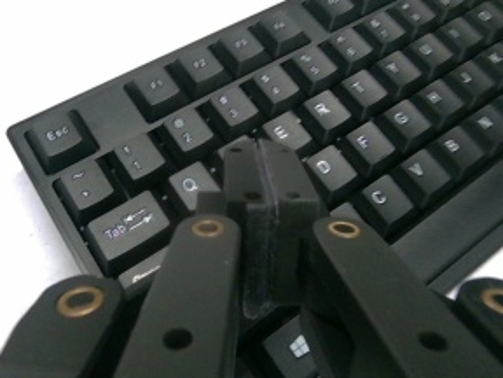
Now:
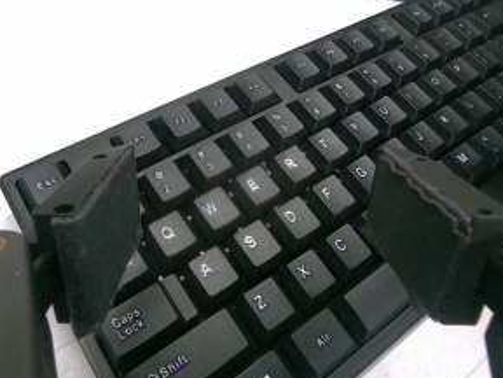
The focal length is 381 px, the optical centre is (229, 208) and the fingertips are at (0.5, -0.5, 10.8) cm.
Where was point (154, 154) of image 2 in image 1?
[173, 101]
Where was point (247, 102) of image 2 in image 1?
[272, 43]
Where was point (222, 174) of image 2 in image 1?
[247, 121]
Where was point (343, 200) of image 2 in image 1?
[381, 149]
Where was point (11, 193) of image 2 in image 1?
[20, 145]
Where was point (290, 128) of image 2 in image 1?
[322, 70]
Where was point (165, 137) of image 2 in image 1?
[184, 82]
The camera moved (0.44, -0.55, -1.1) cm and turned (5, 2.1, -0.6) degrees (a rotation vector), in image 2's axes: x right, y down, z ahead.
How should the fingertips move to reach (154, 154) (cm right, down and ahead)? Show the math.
In image 1: (173, 101)
Lens distortion: small, but the point shifts too little to triangulate reliably
Estimated depth ≈ 14.8 cm
Right of the camera = (x - centre x) * depth / focal length = (154 - 229) * 14.8 / 381 = -2.9 cm
Down from the camera = (y - centre y) * depth / focal length = (154 - 208) * 14.8 / 381 = -2.1 cm
Offset = (right, down, depth) - fingertips = (-2.9, -2.1, 14.8) - (0.5, -0.5, 10.8) = (-3.4, -1.6, 4.0) cm
Between the fingers? no
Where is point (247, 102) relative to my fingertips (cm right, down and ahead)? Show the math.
In image 1: (272, 43)
Lens distortion: small
Corrected for the turn = (272, 43) rotated by (-5, -2.1, 0.6) degrees = (258, 82)
Shift in y = 82 - 102 = -20 px
Pixels from centre = 82 - 208 = -126 px
Depth = (focal length * move down - pixels from centre * move ahead) / shift = (381 * (-0.55) - (-126) * (-1.1)) / (-20) = (-209.55 - 138.6) / (-20) = -348.15 / (-20) = 17.4 cm
Right of the camera = (x - centre x) * depth / focal length = (247 - 229) * 17.4 / 381 = 0.8 cm
Down from the camera = (y - centre y) * depth / focal length = (102 - 208) * 17.4 / 381 = -4.8 cm
Offset = (right, down, depth) - fingertips = (0.8, -4.8, 17.4) - (0.5, -0.5, 10.8) = (0.3, -4.3, 6.6) cm
Between the fingers? no
